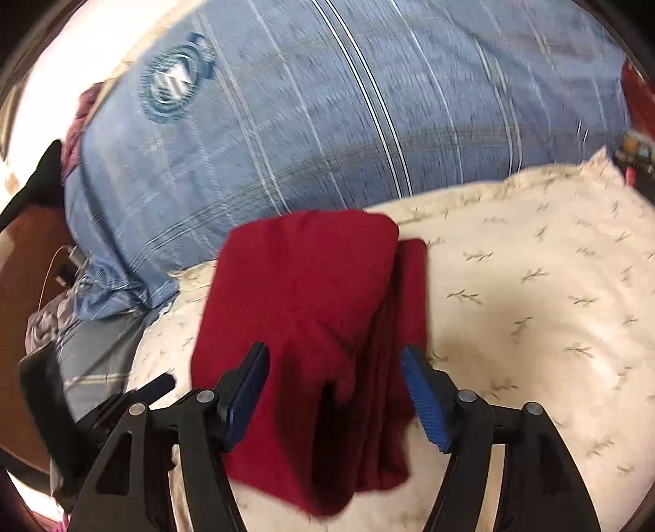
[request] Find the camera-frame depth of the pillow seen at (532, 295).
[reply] 15.0 cm
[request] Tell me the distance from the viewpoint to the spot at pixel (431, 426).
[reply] 7.2 cm
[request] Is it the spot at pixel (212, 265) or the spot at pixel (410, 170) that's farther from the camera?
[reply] the spot at pixel (212, 265)
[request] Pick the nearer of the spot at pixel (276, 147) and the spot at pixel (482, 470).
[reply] the spot at pixel (482, 470)
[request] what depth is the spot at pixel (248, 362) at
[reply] 9.6 cm
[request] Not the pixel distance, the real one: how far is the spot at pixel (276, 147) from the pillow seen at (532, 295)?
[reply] 30.7 cm
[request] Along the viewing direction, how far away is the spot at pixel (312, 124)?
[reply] 25.1 cm
